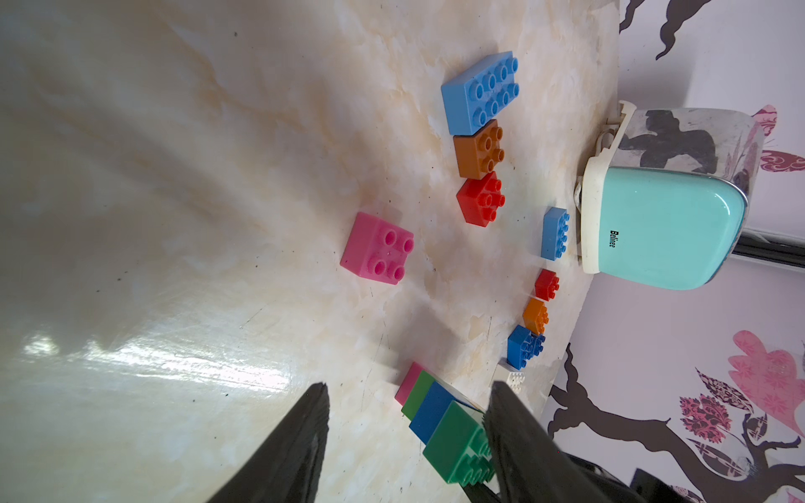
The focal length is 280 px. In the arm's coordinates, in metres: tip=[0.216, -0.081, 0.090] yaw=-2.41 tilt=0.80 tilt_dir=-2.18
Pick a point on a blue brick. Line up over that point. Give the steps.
Blue brick: pixel (482, 91)
Going straight down, the gripper lands at: (300, 311)
Error right in the image ≈ 0.120 m
Error up in the image ≈ 0.108 m
Image right, in the arm's axes = (cos(yaw), sin(yaw)) = (cos(-2.41), sin(-2.41)) = (-0.744, -0.668)
Image up, in the arm's axes = (-sin(yaw), cos(yaw)) = (0.668, -0.744)
Move = error right × image right + error up × image up = 0.120 × (-0.744, -0.668) + 0.108 × (0.668, -0.744) = (-0.017, -0.161) m
New position = tip + move = (0.216, -0.081) + (-0.017, -0.161) = (0.199, -0.242) m
Length of the move = √((-0.017)² + (-0.161)²) = 0.162 m
Already lined up (within 0.02 m)? 0.162 ≥ 0.02, so no
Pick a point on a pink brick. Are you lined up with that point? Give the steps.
Pink brick: pixel (378, 248)
Going straight down, the gripper lands at: (300, 311)
Error right in the image ≈ 0.038 m
Error up in the image ≈ 0.029 m
Image right, in the arm's axes = (cos(yaw), sin(yaw)) = (cos(-2.41), sin(-2.41)) = (-0.744, -0.668)
Image up, in the arm's axes = (-sin(yaw), cos(yaw)) = (0.668, -0.744)
Move = error right × image right + error up × image up = 0.038 × (-0.744, -0.668) + 0.029 × (0.668, -0.744) = (-0.009, -0.047) m
New position = tip + move = (0.216, -0.081) + (-0.009, -0.047) = (0.207, -0.128) m
Length of the move = √((-0.009)² + (-0.047)²) = 0.048 m
Lined up (within 0.02 m)? 0.048 ≥ 0.02, so no
